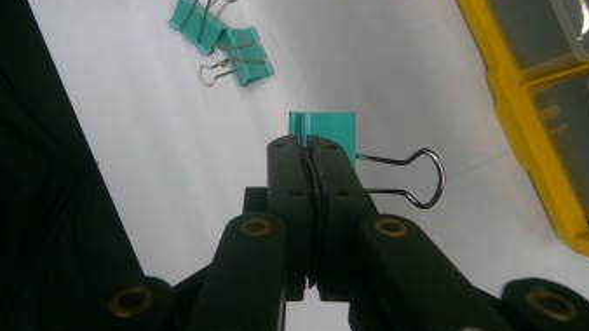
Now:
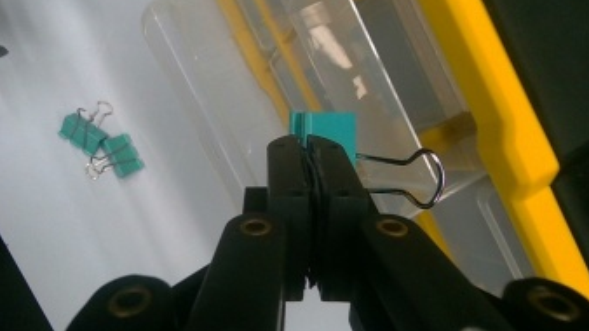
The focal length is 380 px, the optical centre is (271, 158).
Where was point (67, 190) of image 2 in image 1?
[174, 98]
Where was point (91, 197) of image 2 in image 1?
[203, 110]
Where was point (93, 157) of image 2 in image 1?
[209, 56]
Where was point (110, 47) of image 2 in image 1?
out of view
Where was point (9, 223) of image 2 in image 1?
[103, 135]
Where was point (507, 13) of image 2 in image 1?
out of view
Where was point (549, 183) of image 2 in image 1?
out of view
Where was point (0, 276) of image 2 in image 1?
[88, 212]
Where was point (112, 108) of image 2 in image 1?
out of view
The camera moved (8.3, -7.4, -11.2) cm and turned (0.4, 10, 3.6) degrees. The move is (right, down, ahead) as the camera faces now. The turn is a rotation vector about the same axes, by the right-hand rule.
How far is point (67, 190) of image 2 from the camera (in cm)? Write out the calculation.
Match in image 1: (174, 98)
Lens distortion: small
With the camera's turn undone = (174, 98) rotated by (-0.4, -10, -3.6) degrees = (96, 106)
Disparity in y = 106 − 190 = -84 px
Pixels from centre = 106 − 158 = -52 px
Depth = (focal length × move down − pixels from centre × move ahead) / disparity = (380 × (-7.4) − (-52) × (-11.2)) / (-84) = (-2812 − 582.4) / (-84) = -3394.4 / (-84) = 40.4 cm
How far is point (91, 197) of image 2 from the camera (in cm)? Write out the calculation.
Match in image 1: (203, 110)
Lens distortion: small
With the camera's turn undone = (203, 110) rotated by (-0.4, -10, -3.6) degrees = (129, 117)
Disparity in y = 117 − 197 = -80 px
Pixels from centre = 117 − 158 = -41 px
Depth = (focal length × move down − pixels from centre × move ahead) / disparity = (380 × (-7.4) − (-41) × (-11.2)) / (-80) = (-2812 − 459.2) / (-80) = -3271.2 / (-80) = 40.9 cm
